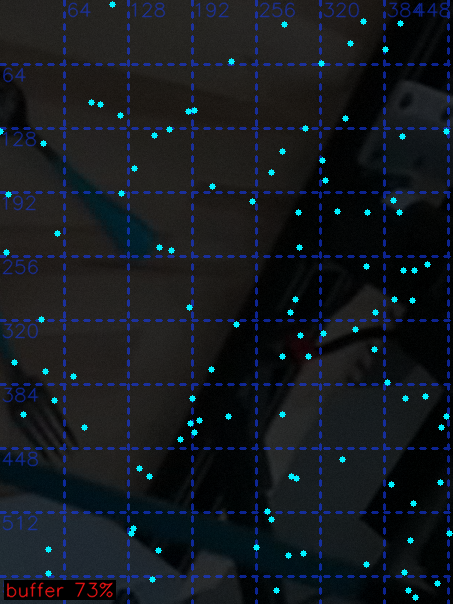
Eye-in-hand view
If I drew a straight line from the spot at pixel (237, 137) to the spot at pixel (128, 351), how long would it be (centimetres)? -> 12.7cm.
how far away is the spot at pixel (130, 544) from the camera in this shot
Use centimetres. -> 50.2cm.
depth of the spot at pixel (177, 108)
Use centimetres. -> 42.3cm.
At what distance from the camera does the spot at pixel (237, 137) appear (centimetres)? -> 46.8cm.
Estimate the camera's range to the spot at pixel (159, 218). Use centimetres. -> 45.8cm.
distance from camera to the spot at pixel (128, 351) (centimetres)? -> 50.2cm.
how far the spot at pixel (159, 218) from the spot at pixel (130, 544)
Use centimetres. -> 17.9cm.
